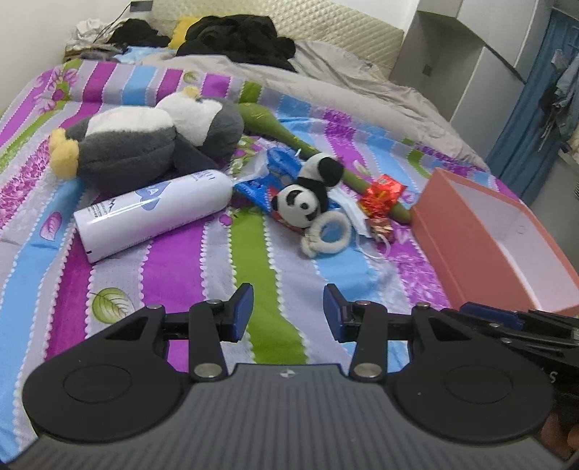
is the small plush panda at <302, 201> thinner than 4.1 centimeters across
1) No
2) Yes

1) No

Report the longest visible dimension of the small plush panda at <302, 201>.
1) 6.2 centimeters
2) 2.4 centimeters
3) 9.8 centimeters
4) 3.8 centimeters

3) 9.8 centimeters

Order the long green plush at <258, 118> and the small plush panda at <302, 201> by distance to the camera: which is closest?
1) the long green plush
2) the small plush panda

2) the small plush panda

